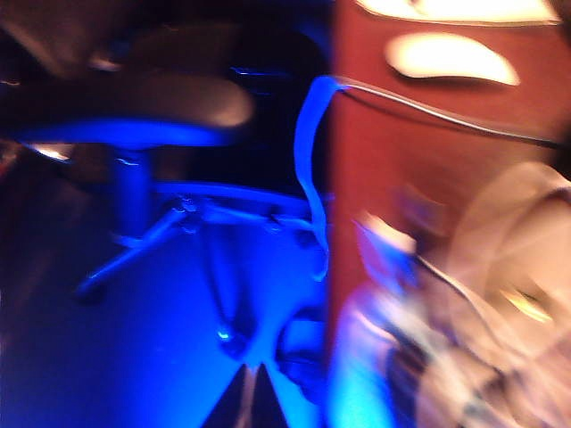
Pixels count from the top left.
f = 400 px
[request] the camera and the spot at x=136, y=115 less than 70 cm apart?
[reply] yep
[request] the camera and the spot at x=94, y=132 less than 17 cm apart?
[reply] nope
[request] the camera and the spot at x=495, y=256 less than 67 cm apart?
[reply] yep
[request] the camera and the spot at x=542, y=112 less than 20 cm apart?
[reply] nope
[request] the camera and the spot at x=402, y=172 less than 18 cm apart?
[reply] nope
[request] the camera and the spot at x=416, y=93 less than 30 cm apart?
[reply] nope
